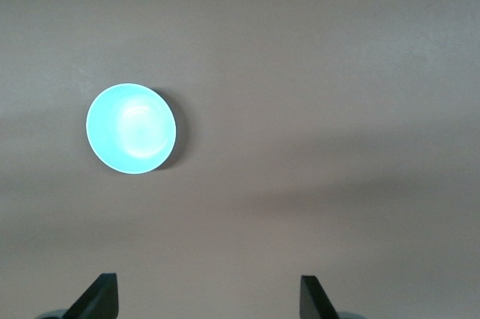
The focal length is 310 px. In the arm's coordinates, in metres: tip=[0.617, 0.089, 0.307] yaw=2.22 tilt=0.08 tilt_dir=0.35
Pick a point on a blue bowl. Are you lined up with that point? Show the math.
Blue bowl: pixel (131, 130)
Going straight down, the gripper lands at: (227, 170)
Gap right in the picture ≈ -0.139 m
Gap up in the picture ≈ 0.062 m
Picture right, in the arm's axes = (cos(yaw), sin(yaw)) = (cos(2.22), sin(2.22)) = (-0.605, 0.797)
Picture up, in the arm's axes = (-sin(yaw), cos(yaw)) = (-0.797, -0.605)
Move = gap right × picture right + gap up × picture up = -0.139 × (-0.605, 0.797) + 0.062 × (-0.797, -0.605) = (0.035, -0.148) m
New position = tip + move = (0.617, 0.089) + (0.035, -0.148) = (0.652, -0.059) m
Length of the move = √(0.035² + (-0.148)²) = 0.152 m
Lined up (within 0.02 m)? 0.152 ≥ 0.02, so no
